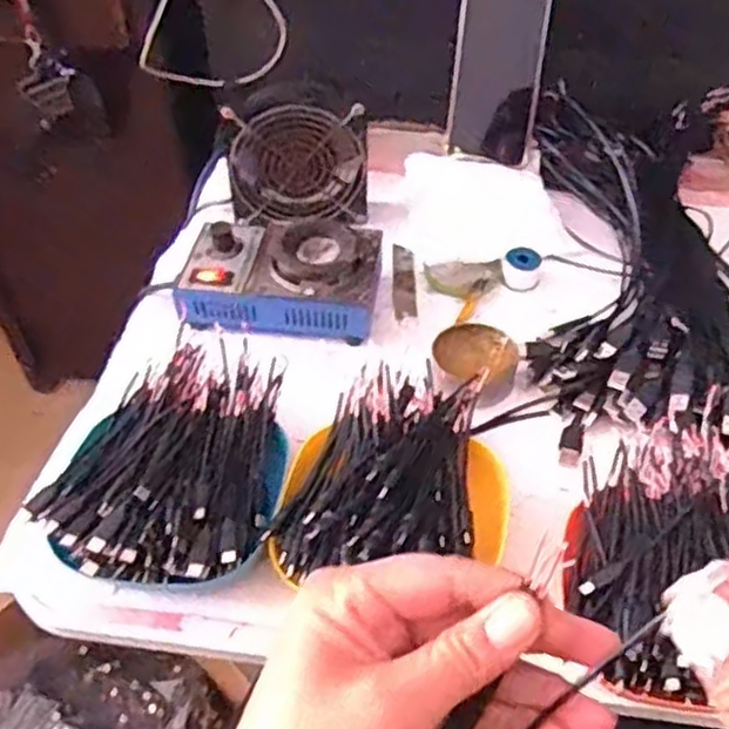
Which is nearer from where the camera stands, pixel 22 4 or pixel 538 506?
pixel 538 506

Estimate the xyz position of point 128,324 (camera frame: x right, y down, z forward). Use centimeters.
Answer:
(-18.8, -3.1, 66.8)

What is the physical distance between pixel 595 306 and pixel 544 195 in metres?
0.140

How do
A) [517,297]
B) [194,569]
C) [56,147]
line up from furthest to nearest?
1. [56,147]
2. [517,297]
3. [194,569]

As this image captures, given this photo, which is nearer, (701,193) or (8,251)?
(701,193)

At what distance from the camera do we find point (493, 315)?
65.6cm

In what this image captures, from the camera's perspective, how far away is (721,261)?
2.257 ft

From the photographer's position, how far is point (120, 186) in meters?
0.988

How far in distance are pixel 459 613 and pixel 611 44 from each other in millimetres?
663

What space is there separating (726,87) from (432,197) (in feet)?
0.989

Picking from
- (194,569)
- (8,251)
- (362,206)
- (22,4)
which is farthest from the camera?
(8,251)

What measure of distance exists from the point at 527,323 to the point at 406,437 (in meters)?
0.190

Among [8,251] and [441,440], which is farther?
[8,251]

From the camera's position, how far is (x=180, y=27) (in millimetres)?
805

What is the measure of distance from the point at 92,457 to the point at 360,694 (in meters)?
0.324

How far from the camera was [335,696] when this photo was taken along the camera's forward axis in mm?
240

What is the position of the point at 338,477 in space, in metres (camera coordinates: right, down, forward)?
(-0.015, 0.068, 0.491)

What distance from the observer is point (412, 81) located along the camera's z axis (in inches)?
31.49

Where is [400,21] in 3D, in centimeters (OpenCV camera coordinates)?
(3.5, -31.7, 78.0)

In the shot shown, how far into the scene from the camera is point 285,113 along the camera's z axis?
683mm

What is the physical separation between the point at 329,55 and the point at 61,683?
0.675m

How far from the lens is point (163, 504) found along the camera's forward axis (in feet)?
1.542

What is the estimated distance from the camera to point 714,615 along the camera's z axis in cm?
21.5
